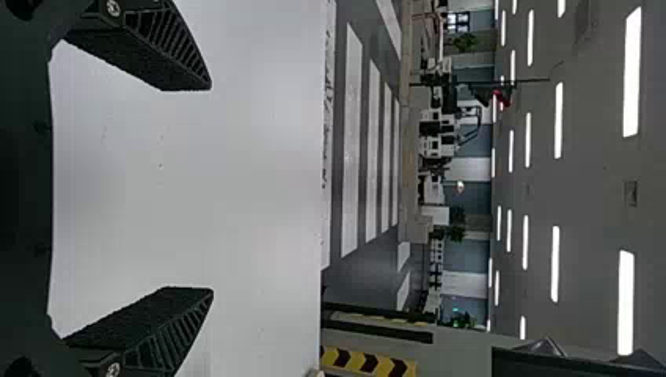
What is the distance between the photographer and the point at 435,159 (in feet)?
31.684

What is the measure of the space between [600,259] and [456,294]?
291.13 inches

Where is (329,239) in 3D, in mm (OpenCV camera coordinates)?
(-78, 445, 2897)

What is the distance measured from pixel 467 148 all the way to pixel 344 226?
9107mm

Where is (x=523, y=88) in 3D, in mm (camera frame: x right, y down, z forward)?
(4536, -2406, 8289)

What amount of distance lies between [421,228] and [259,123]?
254.33 inches

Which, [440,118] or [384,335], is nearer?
[384,335]

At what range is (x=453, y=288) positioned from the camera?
11.005 metres

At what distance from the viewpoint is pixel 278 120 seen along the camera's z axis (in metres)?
0.493

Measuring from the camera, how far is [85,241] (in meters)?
0.234

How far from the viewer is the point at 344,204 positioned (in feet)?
10.810

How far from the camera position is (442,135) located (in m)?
9.040

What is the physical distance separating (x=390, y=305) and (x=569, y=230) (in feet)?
9.894

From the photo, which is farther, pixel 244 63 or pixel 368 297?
pixel 368 297

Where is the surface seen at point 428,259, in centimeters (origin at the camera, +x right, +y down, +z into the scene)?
(300.7, 244.9, 1143.2)

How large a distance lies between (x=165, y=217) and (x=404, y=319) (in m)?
2.663

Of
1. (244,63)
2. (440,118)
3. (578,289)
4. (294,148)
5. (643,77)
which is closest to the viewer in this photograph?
(244,63)

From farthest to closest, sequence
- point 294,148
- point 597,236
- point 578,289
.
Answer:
point 578,289, point 597,236, point 294,148

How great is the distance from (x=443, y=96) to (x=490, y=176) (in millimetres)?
3276

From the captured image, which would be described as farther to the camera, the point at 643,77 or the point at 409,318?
the point at 643,77

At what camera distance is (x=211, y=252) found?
14.14 inches

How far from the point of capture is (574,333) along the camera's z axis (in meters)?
4.698

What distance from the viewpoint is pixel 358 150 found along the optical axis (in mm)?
3706
